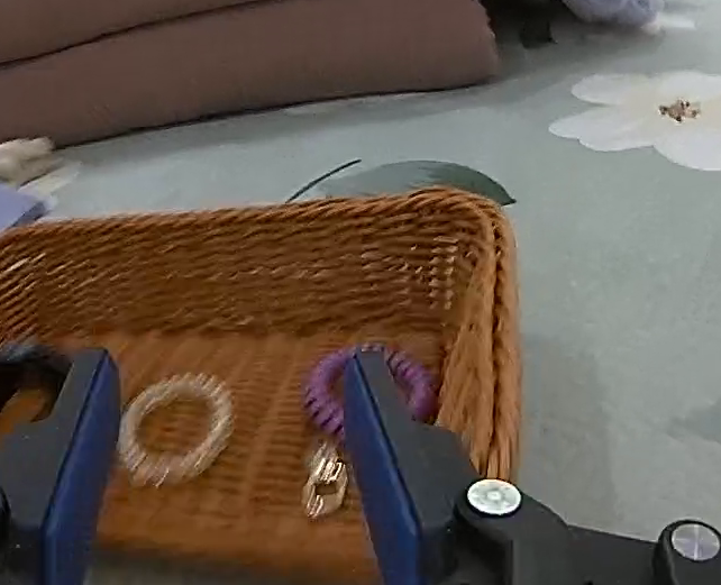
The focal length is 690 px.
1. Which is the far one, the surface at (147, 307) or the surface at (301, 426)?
the surface at (147, 307)
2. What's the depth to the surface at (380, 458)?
9.9 cm
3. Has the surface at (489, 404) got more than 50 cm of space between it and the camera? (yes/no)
no
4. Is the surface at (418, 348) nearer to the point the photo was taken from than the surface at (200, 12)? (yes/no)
yes
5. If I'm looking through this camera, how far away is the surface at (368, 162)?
52.3 cm
